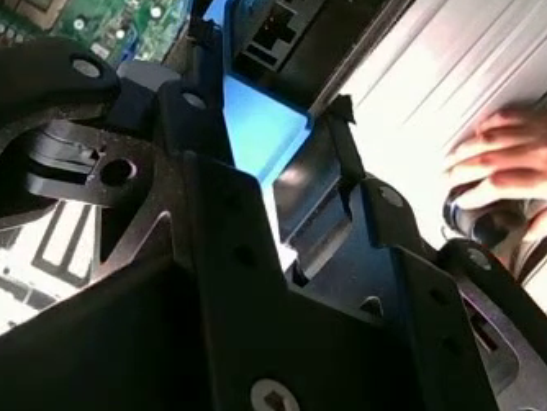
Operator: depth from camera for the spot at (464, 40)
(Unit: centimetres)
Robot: Approximately 47.9 centimetres.
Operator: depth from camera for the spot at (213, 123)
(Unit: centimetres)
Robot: Approximately 11.0 centimetres.
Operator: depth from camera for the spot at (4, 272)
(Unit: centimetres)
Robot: Approximately 43.7 centimetres.
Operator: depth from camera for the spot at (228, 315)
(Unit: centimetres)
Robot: Approximately 7.4 centimetres.
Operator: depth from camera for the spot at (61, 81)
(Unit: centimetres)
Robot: Approximately 9.7 centimetres.
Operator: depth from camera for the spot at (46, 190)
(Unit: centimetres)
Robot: Approximately 10.3 centimetres.
